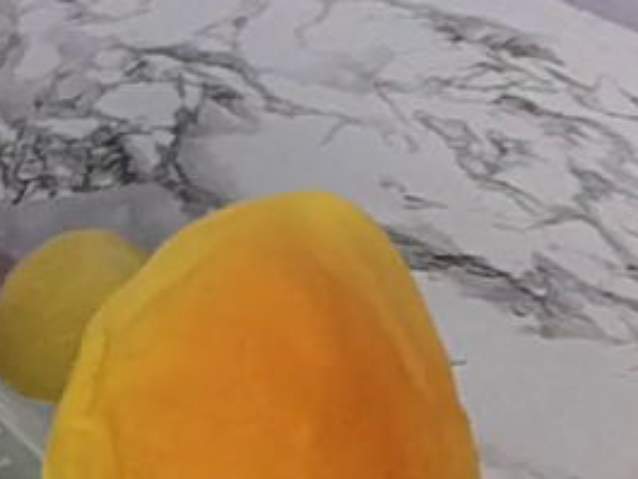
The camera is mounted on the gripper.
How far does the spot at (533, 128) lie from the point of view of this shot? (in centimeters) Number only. 43.1
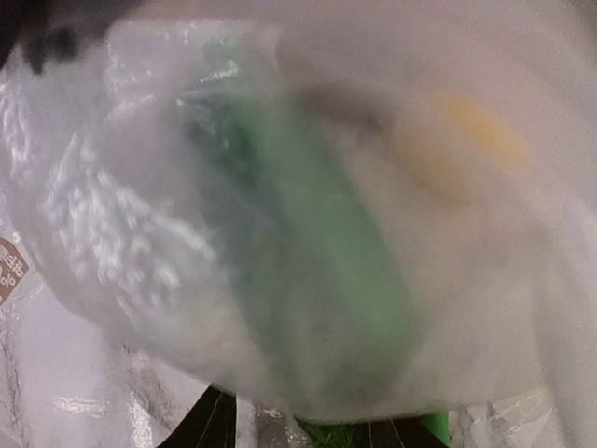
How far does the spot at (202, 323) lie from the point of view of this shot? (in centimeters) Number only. 12.1
